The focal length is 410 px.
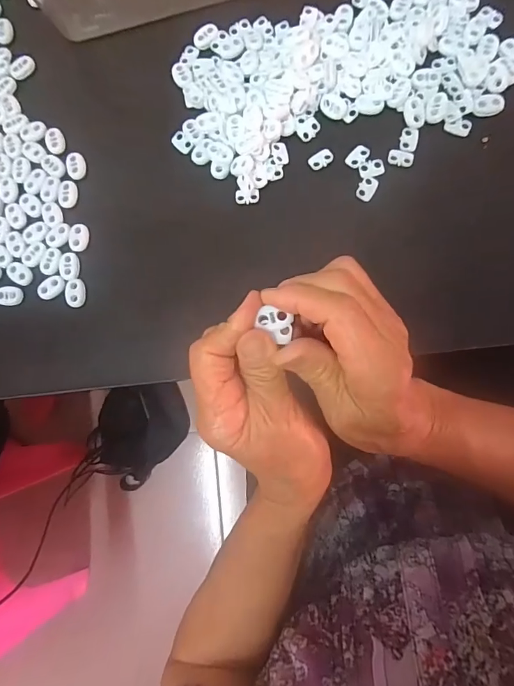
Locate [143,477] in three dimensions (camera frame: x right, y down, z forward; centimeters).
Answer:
(-29.1, 34.3, 104.3)

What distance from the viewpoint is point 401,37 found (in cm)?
31.6

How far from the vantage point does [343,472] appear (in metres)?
0.412

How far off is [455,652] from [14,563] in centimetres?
88.1

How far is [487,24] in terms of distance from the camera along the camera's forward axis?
31.7 centimetres

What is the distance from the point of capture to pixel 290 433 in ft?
0.716

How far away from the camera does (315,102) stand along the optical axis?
318 millimetres

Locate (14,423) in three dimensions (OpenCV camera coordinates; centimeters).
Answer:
(-59.9, 19.8, 100.3)

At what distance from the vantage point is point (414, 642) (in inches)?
9.12

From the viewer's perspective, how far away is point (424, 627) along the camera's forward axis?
237 millimetres

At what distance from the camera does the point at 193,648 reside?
0.993ft

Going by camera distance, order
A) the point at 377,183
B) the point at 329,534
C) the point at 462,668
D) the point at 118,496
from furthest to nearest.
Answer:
the point at 118,496
the point at 329,534
the point at 377,183
the point at 462,668

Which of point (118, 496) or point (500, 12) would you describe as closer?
point (500, 12)

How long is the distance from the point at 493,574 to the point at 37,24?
549 mm

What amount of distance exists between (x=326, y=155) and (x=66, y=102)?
0.228m

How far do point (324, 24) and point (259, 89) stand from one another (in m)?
0.077

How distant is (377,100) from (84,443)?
99.6 centimetres

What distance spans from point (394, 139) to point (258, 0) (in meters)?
0.168

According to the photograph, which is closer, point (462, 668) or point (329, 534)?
point (462, 668)

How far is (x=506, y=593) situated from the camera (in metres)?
0.231

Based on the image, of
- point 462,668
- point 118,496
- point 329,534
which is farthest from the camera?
point 118,496

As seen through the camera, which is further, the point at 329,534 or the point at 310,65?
the point at 329,534

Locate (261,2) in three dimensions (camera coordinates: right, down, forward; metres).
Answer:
(0.004, -0.284, 0.339)
